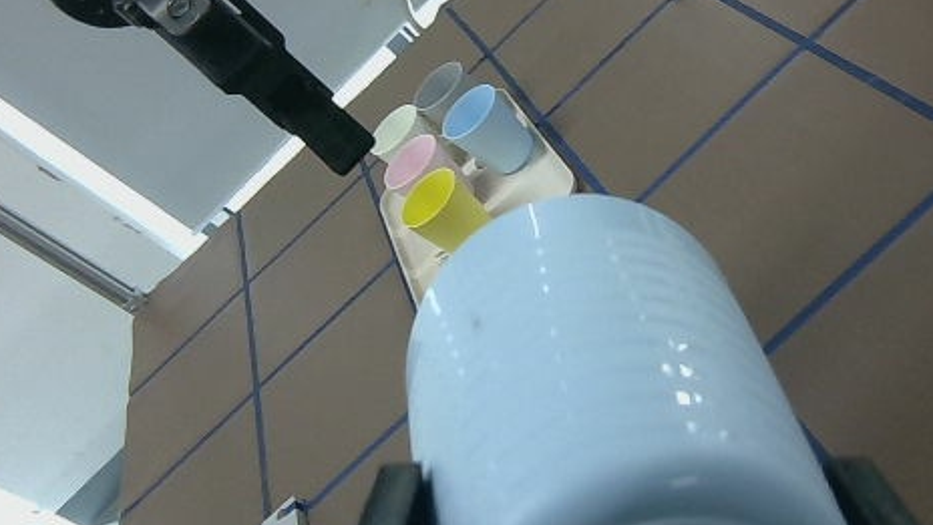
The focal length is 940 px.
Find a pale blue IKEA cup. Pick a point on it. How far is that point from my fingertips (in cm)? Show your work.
Where the fingertips would meet: pixel (623, 507), depth ≈ 16.0 cm
Pale blue IKEA cup: pixel (481, 121), depth ≈ 100.5 cm
Ahead = object depth − fingertip depth = 100.5 − 16.0 = 84.5 cm
Right of the fingertips ≈ -9.1 cm
Down from the fingertips ≈ -11.1 cm
Straight-line distance = √(ahead² + right² + down²) = √(84.5² + (-9.1)² + (-11.1)²) = 85.7 cm
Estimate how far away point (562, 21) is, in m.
1.219
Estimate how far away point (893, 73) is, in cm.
78.8
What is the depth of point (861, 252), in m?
0.694
